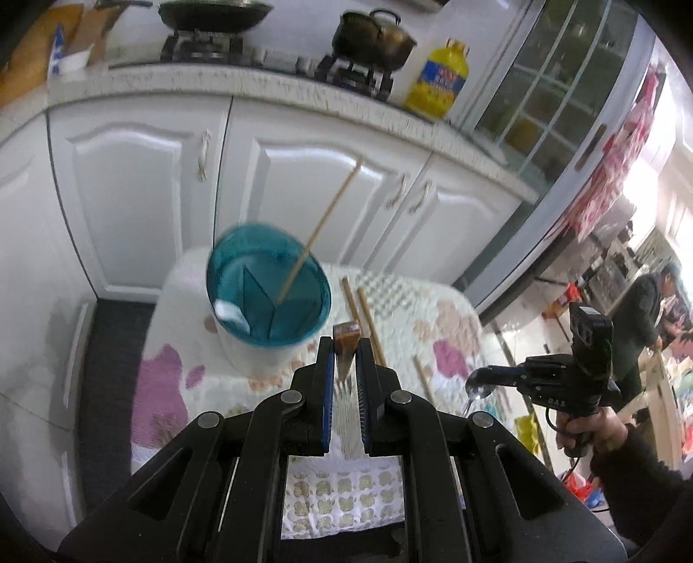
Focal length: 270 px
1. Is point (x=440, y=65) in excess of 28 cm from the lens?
Yes
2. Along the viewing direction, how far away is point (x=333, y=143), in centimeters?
48.0 cm
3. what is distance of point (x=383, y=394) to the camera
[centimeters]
8.3 cm
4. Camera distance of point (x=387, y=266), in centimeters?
84.3 cm
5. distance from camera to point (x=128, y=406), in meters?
0.512 m
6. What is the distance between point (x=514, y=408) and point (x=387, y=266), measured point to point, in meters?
0.567 m
